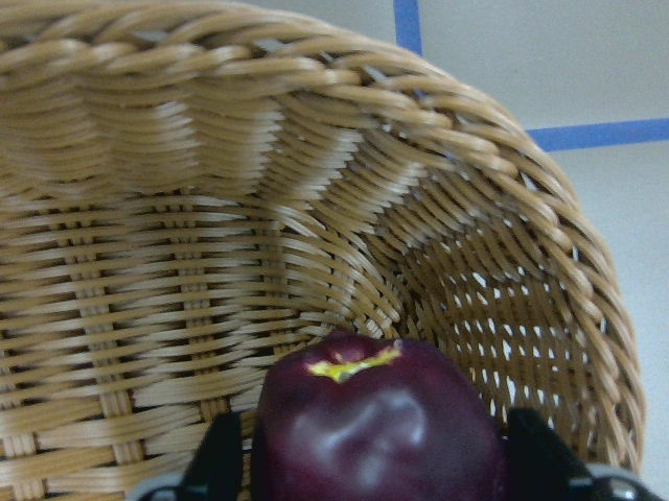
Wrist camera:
For alignment with the maroon apple, how should the TCP move sideways and vertically in the tool frame? Answer: 0.1 inches left, 0.7 inches up
